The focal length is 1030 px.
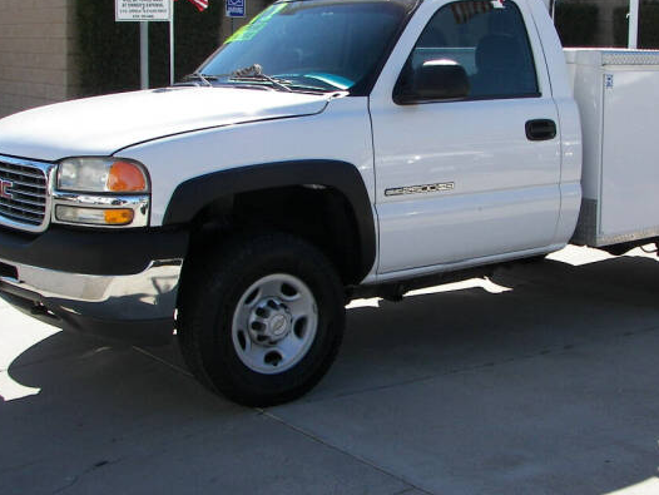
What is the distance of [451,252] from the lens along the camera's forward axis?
5675 millimetres

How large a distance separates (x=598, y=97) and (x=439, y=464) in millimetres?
2682

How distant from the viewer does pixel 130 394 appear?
219 inches

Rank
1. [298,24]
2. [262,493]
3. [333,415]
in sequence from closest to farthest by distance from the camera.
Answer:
[262,493] < [333,415] < [298,24]

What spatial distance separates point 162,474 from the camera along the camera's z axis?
14.9 ft

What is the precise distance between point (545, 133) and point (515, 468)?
86.6 inches

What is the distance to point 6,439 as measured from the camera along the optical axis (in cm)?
499

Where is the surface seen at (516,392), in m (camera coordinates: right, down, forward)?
(0.99, 0.77, 5.45)

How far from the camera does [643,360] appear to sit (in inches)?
237

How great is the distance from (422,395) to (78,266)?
6.29ft

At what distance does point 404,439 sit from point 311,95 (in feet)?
5.87

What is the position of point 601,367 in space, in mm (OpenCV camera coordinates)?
(1563, 691, 5875)

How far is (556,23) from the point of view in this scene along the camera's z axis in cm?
2020

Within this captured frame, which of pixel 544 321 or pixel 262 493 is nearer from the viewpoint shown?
pixel 262 493

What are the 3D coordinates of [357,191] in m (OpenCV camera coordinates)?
(0.14, -0.28, 5.20)

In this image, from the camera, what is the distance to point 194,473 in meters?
4.53

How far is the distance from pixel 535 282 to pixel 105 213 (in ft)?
13.8

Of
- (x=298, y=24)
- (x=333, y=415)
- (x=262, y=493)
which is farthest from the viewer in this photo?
(x=298, y=24)

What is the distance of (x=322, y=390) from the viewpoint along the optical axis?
554cm

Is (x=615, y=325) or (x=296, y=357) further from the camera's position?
(x=615, y=325)

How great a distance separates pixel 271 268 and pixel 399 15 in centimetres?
163

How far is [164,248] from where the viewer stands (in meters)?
4.68

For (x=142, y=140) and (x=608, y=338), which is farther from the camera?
(x=608, y=338)
